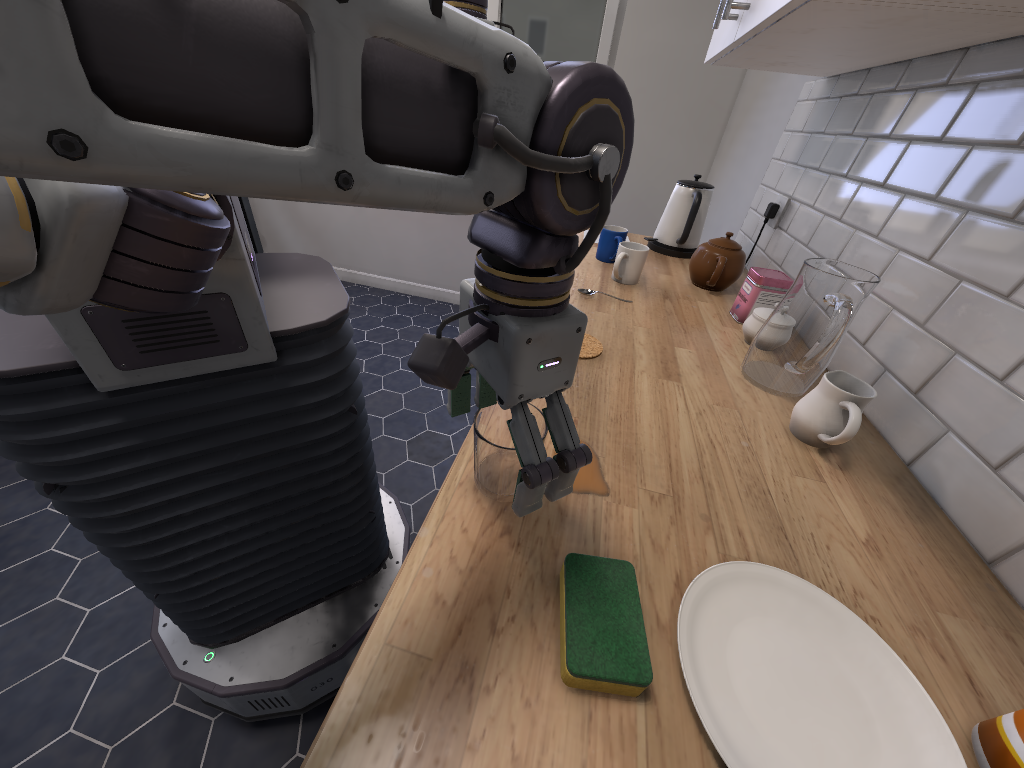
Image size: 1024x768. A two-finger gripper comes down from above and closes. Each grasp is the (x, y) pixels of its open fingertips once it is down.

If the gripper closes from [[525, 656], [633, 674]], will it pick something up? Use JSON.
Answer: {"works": false, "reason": "finger_hits_object"}

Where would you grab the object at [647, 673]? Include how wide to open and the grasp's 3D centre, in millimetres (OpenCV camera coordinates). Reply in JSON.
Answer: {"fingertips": [[546, 623], [650, 653]], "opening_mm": 88, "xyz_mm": [73, 215, 316]}

